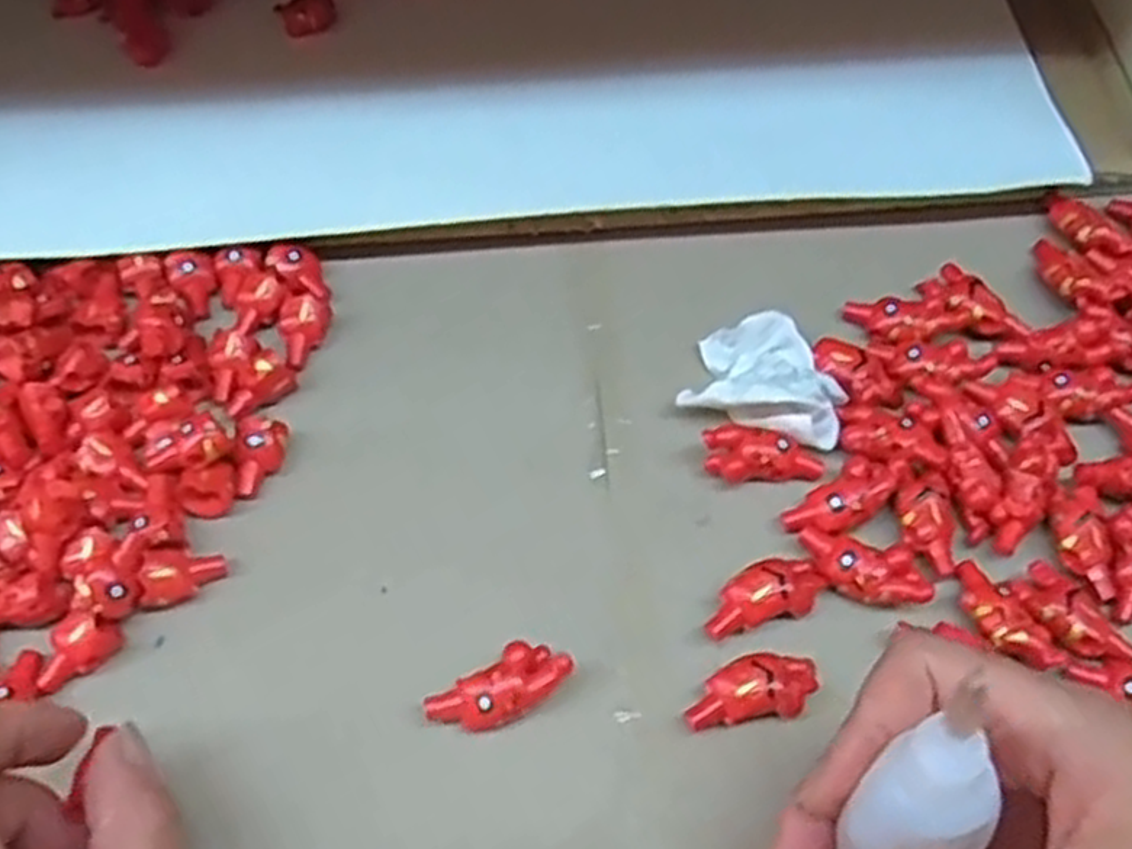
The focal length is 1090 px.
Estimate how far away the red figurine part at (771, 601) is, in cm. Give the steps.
Edge pixels: (707, 620), (826, 587)
Physical span: about 3.8 cm
Apparent span = sqrt((826 - 707)^2 + (620 - 587)^2) = 123 px
Distance from the camera = focal length * physical span / apparent span = 1090 * 3.8 / 123 = 33.7 cm
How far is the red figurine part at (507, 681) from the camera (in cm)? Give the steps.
Edge pixels: (430, 723), (547, 645)
Physical span: about 4.1 cm
Apparent span = sqrt((547 - 430)^2 + (723 - 645)^2) = 141 px
Distance from the camera = focal length * physical span / apparent span = 1090 * 4.1 / 141 = 31.7 cm
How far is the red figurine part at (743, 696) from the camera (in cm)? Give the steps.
Edge pixels: (689, 707), (818, 688)
Physical span: about 3.8 cm
Apparent span = sqrt((818 - 689)^2 + (707 - 688)^2) = 130 px
Distance from the camera = focal length * physical span / apparent span = 1090 * 3.8 / 130 = 31.9 cm
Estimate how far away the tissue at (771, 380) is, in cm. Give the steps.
Edge pixels: (698, 351), (847, 397)
Physical span: about 5.3 cm
Apparent span = sqrt((847 - 698)^2 + (397 - 351)^2) = 156 px
Distance from the camera = focal length * physical span / apparent span = 1090 * 5.3 / 156 = 37.0 cm
